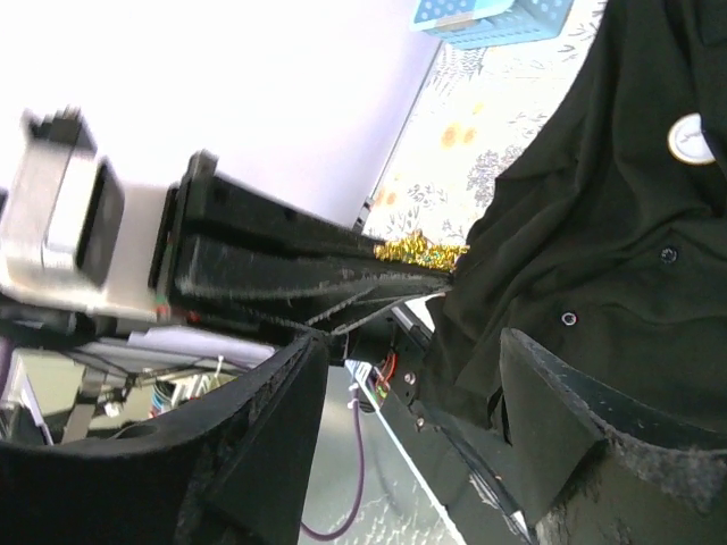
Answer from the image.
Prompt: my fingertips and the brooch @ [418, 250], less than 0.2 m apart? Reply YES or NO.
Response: YES

